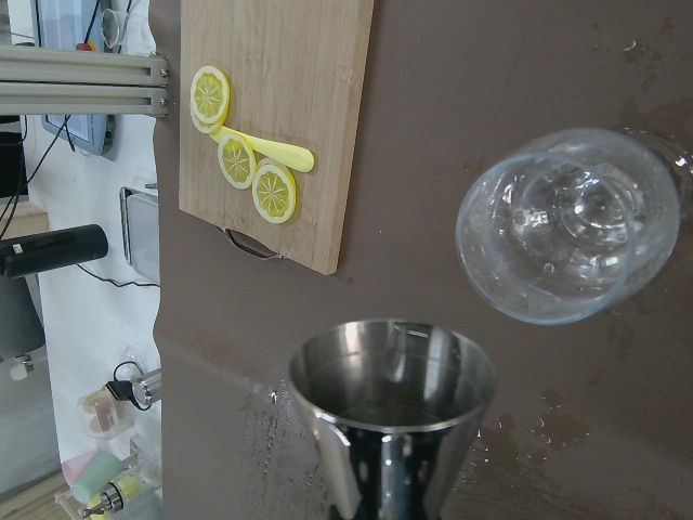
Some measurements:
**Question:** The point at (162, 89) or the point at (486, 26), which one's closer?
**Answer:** The point at (486, 26) is in front.

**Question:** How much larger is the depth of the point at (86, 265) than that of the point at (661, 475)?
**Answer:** The point at (86, 265) is farther by 726 mm.

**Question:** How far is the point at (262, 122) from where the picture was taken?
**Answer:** The camera is 497 mm from the point at (262, 122).

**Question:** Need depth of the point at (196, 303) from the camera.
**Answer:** The point at (196, 303) sits about 672 mm away.

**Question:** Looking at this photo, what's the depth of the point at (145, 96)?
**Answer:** About 575 mm.

